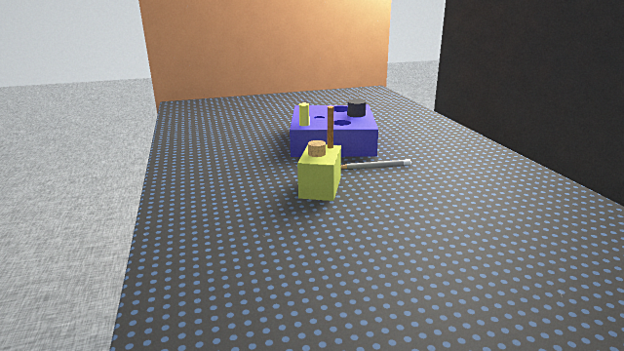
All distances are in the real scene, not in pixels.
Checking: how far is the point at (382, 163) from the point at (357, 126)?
79 millimetres
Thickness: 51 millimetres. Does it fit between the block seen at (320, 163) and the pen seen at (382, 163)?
no
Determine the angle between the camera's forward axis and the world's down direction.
66 degrees
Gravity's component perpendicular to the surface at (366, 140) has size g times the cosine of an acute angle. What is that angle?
90 degrees
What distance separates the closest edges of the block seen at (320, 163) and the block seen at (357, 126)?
75 millimetres
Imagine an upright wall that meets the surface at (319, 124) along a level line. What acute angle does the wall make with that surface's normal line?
1 degree
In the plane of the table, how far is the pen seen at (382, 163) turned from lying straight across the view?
9 degrees
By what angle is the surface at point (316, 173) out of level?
90 degrees
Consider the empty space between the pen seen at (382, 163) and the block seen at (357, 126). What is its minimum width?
37 millimetres
